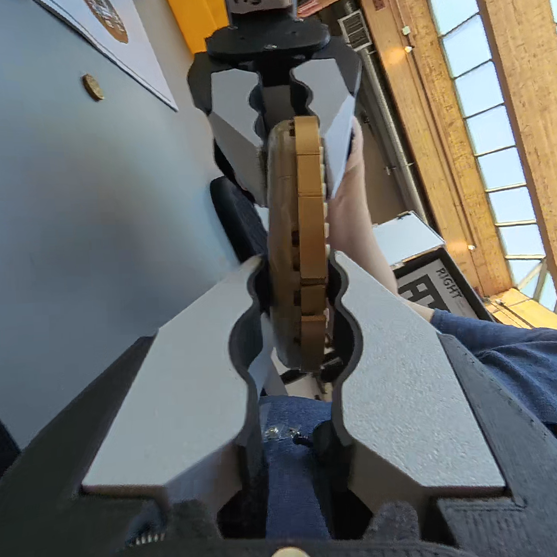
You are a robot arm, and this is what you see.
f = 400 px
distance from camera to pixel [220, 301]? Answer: From where the picture was taken, pixel [220, 301] is about 10.7 centimeters away.
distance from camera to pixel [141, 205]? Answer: From where the picture was taken, pixel [141, 205] is about 27.1 centimeters away.
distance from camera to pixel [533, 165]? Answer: From where the picture was taken, pixel [533, 165] is about 421.2 centimeters away.
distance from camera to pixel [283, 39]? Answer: From where the picture was taken, pixel [283, 39] is about 23.7 centimeters away.
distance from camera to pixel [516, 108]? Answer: From where the picture was taken, pixel [516, 108] is about 409.7 centimeters away.
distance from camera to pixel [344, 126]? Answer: From where the picture was taken, pixel [344, 126] is about 18.5 centimeters away.
